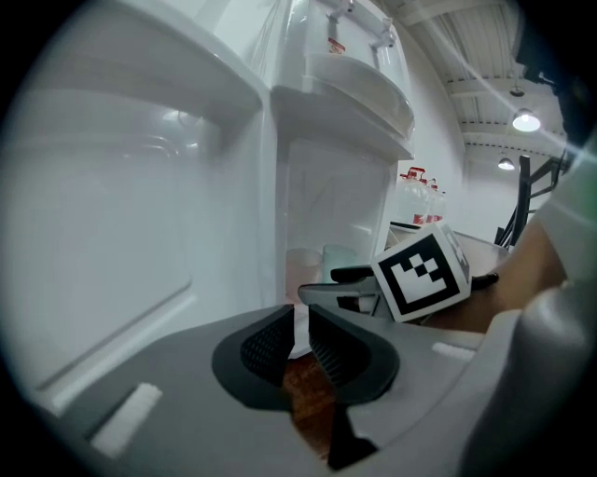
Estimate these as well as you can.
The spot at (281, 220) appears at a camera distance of 17 cm.
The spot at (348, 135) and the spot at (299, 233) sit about 26 cm from each other.
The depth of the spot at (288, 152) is 15 cm.
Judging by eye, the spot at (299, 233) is 38 cm from the camera.
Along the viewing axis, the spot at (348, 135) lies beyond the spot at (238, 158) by 7 cm.
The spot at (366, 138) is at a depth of 18 cm.
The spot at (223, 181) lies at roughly 11 cm from the camera.
